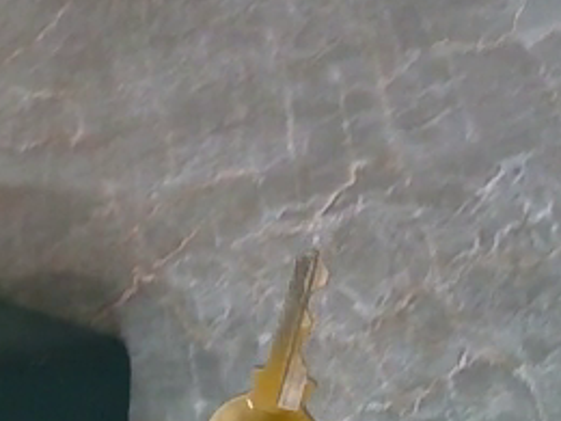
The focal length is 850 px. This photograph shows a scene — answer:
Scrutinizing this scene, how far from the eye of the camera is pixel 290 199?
0.825ft

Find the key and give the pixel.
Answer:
(290, 327)

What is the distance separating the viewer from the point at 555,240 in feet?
0.63

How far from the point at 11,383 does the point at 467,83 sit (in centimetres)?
17.1

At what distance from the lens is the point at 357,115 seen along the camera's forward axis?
0.765ft

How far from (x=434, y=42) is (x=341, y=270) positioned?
0.07 metres

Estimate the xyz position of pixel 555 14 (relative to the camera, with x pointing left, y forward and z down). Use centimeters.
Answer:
(-6.3, 19.3, -4.5)

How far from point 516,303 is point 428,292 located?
2.5cm

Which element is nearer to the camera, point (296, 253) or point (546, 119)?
point (546, 119)

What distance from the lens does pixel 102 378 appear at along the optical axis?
0.30m

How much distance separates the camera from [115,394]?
0.990ft

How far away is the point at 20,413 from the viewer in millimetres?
274

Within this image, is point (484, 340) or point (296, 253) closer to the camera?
point (484, 340)

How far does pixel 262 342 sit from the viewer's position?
259 mm

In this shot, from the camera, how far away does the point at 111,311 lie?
31.6 cm

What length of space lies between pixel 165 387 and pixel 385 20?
14.6cm

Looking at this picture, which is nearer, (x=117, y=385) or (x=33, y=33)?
(x=117, y=385)

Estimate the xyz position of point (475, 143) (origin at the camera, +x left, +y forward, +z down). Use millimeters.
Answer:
(-48, 207, -16)
